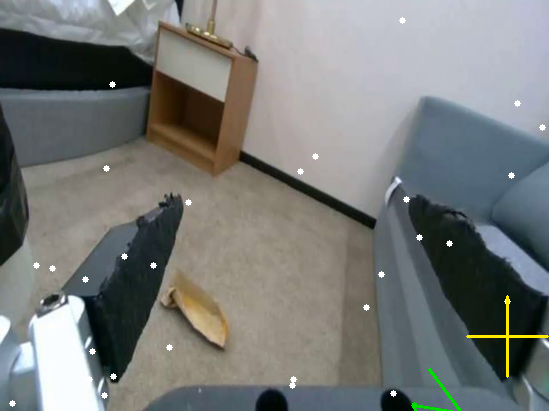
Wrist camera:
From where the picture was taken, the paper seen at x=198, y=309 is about 0.66 m away.
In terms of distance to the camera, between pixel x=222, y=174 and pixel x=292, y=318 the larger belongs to pixel x=222, y=174.
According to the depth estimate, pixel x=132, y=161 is 1.19 m from the camera.
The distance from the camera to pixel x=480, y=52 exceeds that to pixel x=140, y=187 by 0.18 m.
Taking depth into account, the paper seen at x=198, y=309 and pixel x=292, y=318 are 0.28 m apart.
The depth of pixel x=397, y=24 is 1.30 m.
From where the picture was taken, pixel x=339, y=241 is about 1.29 m away.
